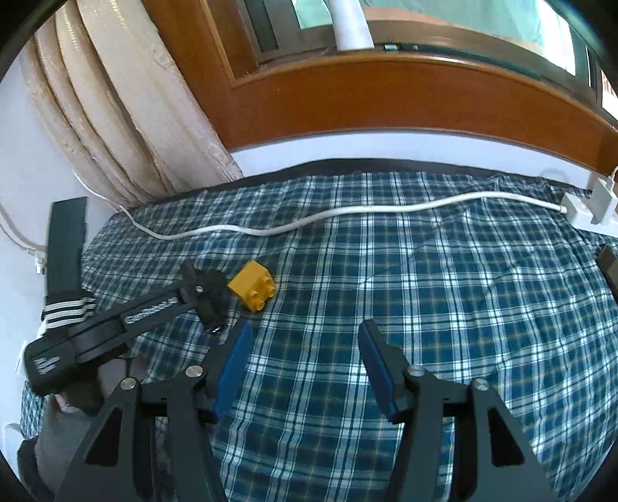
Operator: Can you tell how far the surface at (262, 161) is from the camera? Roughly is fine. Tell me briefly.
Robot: It's roughly 361 mm from the lens.
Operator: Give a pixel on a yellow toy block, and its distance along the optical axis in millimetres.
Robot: (253, 286), 186 mm
